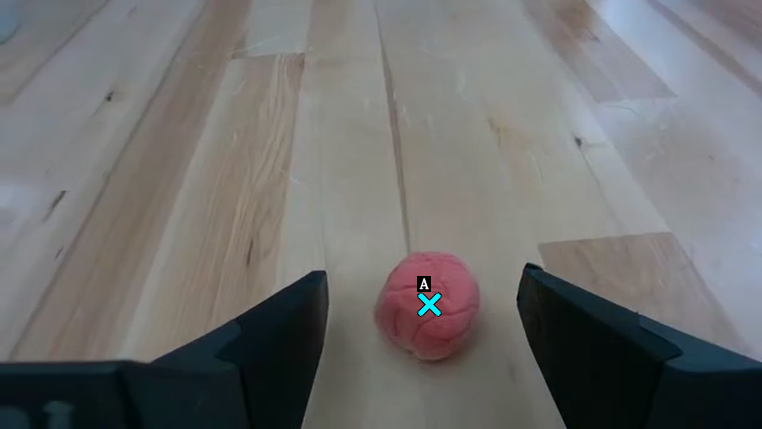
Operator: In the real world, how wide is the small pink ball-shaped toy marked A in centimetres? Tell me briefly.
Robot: Probably around 2.5 cm.
